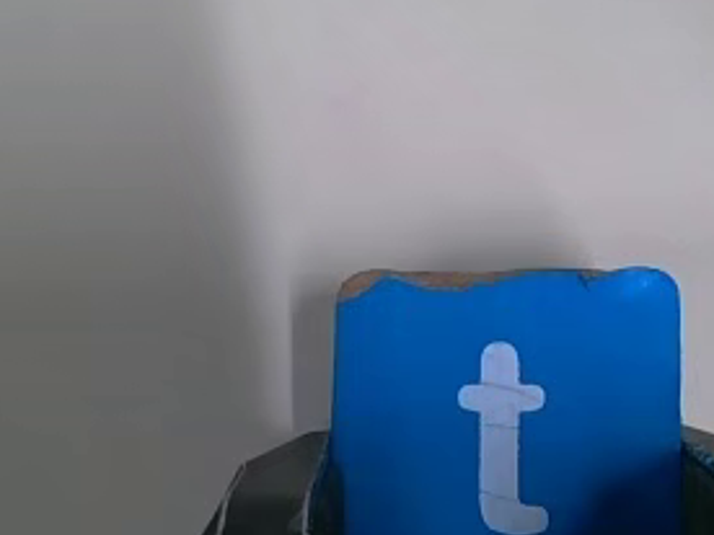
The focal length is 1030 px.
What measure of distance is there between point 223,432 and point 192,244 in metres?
0.022

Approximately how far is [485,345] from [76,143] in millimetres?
55

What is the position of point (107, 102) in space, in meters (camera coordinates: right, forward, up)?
(-0.029, 0.120, 0.019)

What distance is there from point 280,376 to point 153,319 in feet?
0.051

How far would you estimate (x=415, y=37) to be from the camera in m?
0.121

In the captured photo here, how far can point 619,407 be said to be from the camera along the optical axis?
3.59 inches

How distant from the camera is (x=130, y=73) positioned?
0.121 metres

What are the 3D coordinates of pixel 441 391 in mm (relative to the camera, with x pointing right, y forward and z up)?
(8, 93, -11)

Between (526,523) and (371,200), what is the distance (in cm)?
4.2

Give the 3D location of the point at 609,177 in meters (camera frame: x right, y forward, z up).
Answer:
(0.028, 0.115, 0.010)

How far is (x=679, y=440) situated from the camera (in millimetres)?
90

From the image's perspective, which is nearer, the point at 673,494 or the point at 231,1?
the point at 673,494

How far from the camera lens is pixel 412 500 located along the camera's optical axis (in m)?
0.091

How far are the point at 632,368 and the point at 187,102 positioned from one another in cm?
5.9

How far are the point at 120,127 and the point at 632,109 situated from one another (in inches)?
2.28

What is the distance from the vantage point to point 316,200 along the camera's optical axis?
0.380 ft

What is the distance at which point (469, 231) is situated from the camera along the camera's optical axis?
0.114 m

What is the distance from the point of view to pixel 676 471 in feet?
0.294

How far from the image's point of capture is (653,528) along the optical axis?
0.089 m
